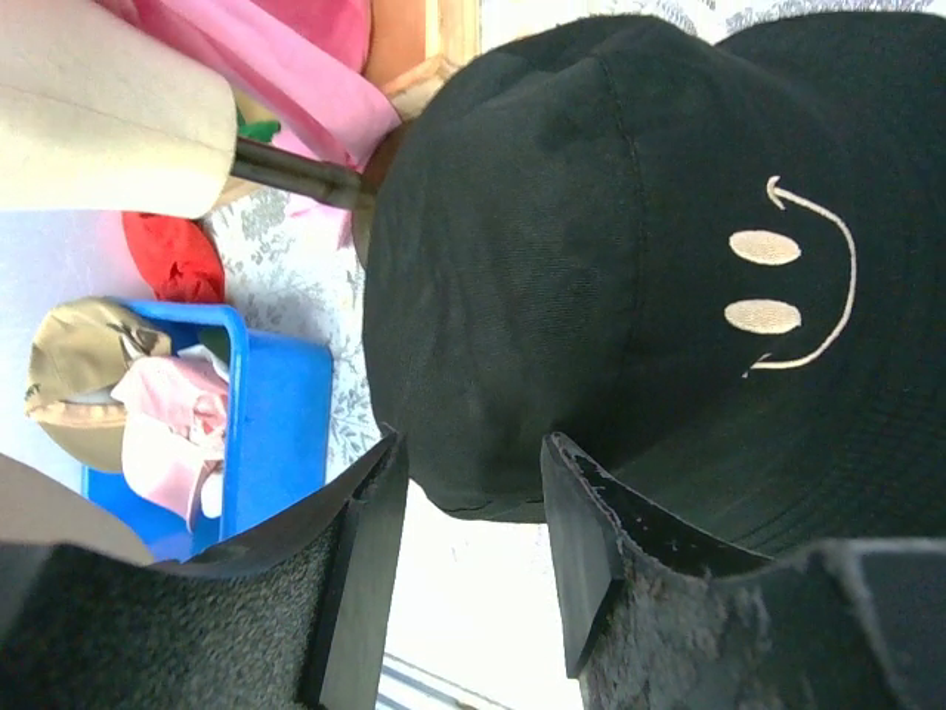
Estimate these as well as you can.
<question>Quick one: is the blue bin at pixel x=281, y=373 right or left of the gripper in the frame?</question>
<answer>Left</answer>
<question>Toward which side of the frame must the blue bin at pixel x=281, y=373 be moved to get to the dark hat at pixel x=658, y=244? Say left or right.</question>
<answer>Right</answer>
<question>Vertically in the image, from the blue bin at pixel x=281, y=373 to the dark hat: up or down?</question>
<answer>Up</answer>
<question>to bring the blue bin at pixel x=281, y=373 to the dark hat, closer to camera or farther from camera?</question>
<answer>Closer</answer>
